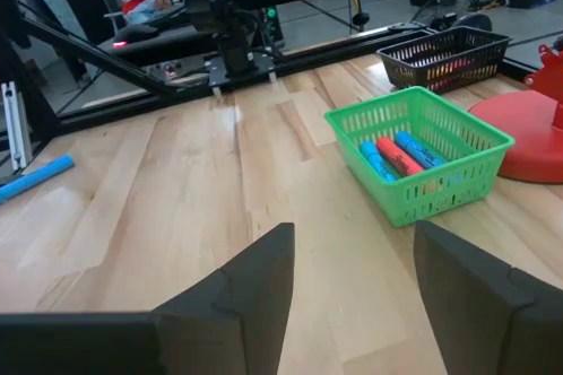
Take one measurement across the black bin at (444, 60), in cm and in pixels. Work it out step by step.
True size ≈ 16.7 cm
Opposite edges: (389, 77), (508, 42)
Apparent size = sqrt((508 - 389)^2 + (77 - 42)^2) = 124 px
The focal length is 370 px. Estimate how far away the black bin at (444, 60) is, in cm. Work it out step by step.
Depth = focal length * true size / apparent size = 370 * 16.7 / 124 = 49.8 cm
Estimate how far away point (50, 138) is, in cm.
66.3
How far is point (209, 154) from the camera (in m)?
0.489
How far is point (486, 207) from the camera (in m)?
0.306
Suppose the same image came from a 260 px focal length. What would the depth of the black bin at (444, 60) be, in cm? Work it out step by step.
Depth = focal length * true size / apparent size = 260 * 16.7 / 124 = 35.0 cm
